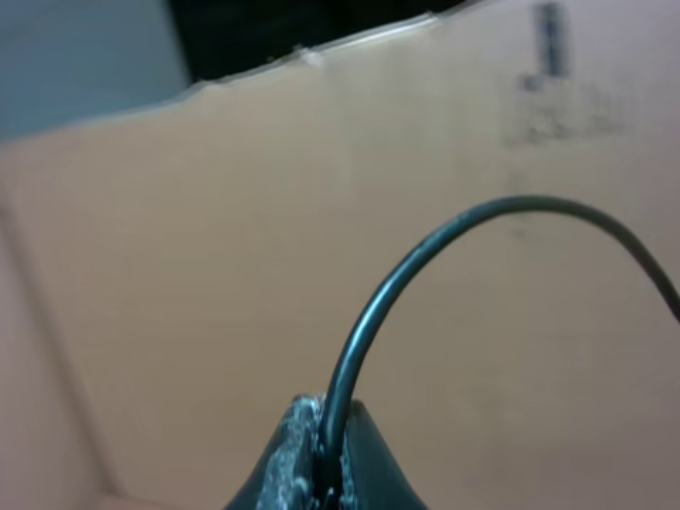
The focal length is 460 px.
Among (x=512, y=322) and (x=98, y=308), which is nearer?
(x=512, y=322)

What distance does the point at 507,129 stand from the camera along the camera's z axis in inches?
17.57

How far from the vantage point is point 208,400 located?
0.765 m

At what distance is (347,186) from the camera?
1.744ft

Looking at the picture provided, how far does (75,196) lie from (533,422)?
28.94 inches

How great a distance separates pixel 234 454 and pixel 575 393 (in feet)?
1.843

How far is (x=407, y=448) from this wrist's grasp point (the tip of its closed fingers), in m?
0.604

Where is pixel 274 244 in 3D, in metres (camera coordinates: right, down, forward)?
(-0.086, -0.014, 0.601)

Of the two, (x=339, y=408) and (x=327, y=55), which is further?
(x=327, y=55)

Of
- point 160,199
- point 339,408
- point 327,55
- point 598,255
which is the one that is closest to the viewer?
point 339,408

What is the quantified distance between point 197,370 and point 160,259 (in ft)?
0.634

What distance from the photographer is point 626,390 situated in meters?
0.496

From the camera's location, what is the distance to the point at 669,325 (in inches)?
17.93

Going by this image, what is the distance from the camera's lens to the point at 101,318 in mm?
802

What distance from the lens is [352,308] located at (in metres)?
0.588

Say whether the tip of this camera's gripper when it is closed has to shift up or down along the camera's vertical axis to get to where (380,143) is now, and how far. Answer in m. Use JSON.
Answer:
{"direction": "up", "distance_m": 0.155}

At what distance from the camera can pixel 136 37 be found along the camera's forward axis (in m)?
1.048

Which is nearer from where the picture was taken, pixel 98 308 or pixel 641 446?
pixel 641 446

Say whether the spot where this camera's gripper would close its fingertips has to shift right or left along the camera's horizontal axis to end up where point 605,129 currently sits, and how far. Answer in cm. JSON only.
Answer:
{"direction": "right", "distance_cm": 24.3}

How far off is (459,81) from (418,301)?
0.248 meters

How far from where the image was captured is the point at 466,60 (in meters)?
0.438

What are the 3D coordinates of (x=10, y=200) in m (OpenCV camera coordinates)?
(-0.575, -0.095, 0.792)

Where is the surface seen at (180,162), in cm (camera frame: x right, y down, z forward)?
(-21.4, -12.5, 61.4)

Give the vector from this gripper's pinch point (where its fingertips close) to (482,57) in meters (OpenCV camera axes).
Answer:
(0.135, -0.222, 0.338)

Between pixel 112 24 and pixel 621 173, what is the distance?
3.628ft

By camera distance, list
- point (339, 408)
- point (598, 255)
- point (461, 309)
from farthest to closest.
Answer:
point (461, 309) > point (598, 255) > point (339, 408)

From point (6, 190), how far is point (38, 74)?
51.6 centimetres
